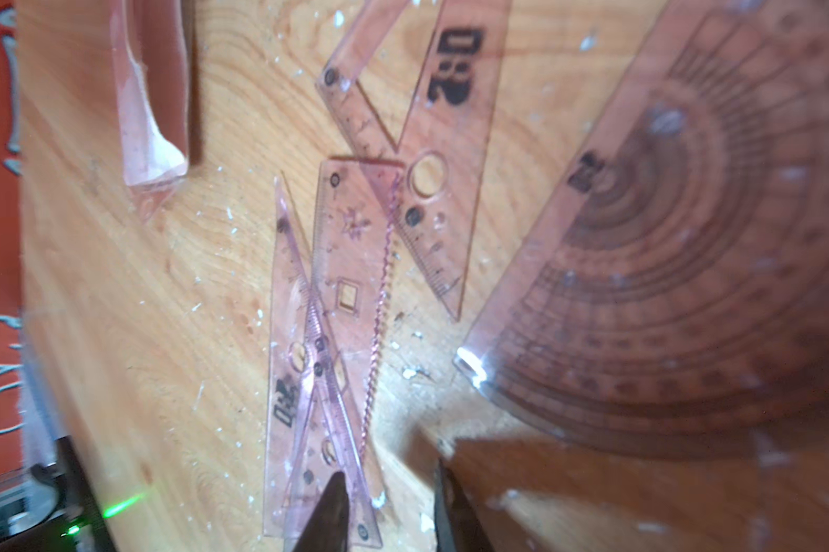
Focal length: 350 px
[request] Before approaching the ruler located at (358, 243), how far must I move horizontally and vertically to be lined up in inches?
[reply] left 0.4 / up 2.0
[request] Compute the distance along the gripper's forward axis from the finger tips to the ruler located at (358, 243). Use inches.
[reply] 1.5
